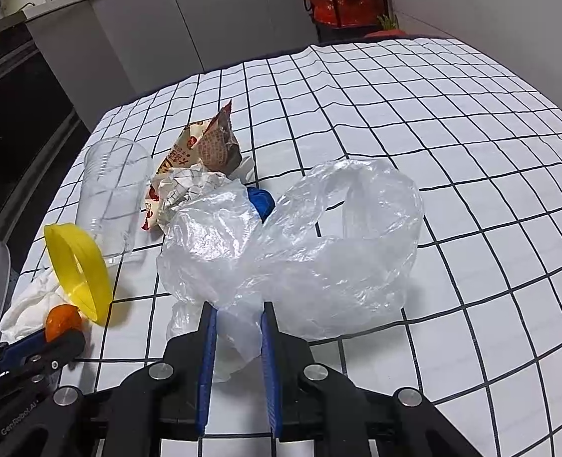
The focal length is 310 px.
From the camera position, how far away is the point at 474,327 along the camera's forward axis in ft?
0.463

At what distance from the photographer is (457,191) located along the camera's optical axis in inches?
8.10

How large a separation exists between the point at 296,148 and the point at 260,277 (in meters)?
0.169

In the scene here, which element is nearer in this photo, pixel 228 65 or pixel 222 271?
pixel 222 271

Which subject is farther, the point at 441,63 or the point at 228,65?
the point at 228,65

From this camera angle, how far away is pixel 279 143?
279mm

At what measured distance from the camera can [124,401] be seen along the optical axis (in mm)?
56

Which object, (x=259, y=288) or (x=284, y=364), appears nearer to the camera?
(x=284, y=364)

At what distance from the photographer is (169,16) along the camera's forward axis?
1.008 meters

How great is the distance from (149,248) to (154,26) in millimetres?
1270

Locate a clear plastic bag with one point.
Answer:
[300,252]

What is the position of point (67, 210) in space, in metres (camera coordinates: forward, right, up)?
(0.289, -0.242, 0.024)

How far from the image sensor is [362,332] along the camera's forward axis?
15.5cm

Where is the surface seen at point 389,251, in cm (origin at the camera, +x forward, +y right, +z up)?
(13.2, 4.9, -1.0)

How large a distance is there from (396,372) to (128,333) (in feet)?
0.547

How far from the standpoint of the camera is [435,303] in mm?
156

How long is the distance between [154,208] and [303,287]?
0.153 meters

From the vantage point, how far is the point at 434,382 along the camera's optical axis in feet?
0.421
